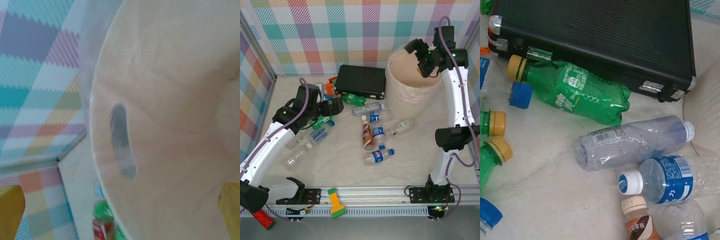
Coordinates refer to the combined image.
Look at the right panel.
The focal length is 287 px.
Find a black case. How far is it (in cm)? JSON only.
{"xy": [592, 22], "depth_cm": 38.6}
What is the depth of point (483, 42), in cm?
38.4
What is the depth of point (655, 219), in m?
0.380
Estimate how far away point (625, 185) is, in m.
0.362
